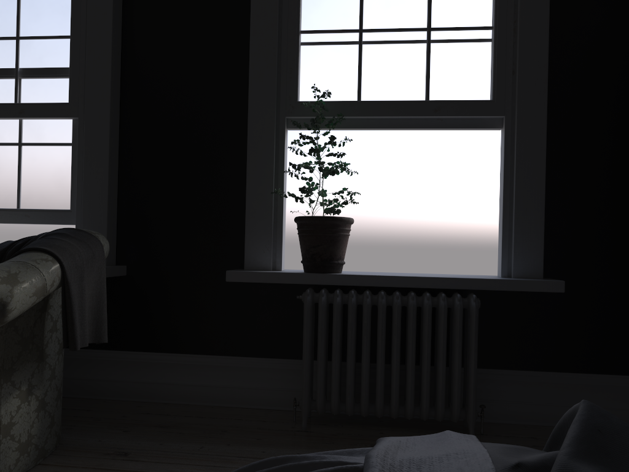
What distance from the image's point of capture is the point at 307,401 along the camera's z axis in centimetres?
320

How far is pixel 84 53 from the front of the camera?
3.66 m

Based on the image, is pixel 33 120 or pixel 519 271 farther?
pixel 33 120

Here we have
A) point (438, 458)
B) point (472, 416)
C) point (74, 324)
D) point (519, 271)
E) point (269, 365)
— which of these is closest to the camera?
point (438, 458)

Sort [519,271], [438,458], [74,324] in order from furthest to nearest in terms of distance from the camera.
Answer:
[519,271] → [74,324] → [438,458]

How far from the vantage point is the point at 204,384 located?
3633 mm

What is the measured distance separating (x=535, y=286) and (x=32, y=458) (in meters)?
2.75

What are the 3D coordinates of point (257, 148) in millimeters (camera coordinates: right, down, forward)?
(-363, -630, 3484)

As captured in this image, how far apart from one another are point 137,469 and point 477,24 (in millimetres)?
3157

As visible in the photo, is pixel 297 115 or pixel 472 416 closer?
pixel 472 416

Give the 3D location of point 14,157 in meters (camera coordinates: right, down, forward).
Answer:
(-2.09, -0.62, 3.80)

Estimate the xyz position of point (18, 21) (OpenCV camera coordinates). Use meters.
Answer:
(-2.03, -1.54, 3.73)

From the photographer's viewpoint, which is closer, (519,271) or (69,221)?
(519,271)

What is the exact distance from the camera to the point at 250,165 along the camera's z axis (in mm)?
3490

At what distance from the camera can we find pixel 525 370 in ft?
11.2

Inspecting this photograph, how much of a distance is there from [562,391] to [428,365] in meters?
0.95

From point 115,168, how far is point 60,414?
5.38 feet

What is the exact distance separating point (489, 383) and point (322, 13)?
2579 mm

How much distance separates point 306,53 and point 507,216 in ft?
5.36

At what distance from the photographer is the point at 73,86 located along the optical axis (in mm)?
3662

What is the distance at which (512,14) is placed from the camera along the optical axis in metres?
3.33

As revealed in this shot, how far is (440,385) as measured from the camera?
3.11m

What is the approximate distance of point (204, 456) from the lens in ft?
8.99
